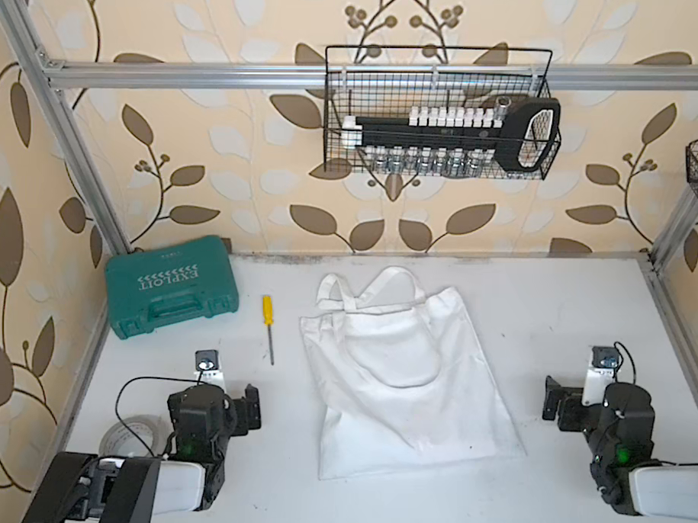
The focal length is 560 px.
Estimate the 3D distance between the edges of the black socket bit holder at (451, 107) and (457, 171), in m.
0.10
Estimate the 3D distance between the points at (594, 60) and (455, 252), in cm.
46.2
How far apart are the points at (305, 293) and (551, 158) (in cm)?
53.7
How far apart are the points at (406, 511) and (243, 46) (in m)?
0.79
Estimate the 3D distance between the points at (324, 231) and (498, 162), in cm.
44.4
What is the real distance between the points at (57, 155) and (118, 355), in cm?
38.4
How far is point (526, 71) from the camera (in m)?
0.92
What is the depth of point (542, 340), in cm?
109.1
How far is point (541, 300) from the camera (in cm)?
117.4
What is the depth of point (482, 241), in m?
1.22
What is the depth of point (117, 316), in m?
1.07
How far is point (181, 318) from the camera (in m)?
1.08
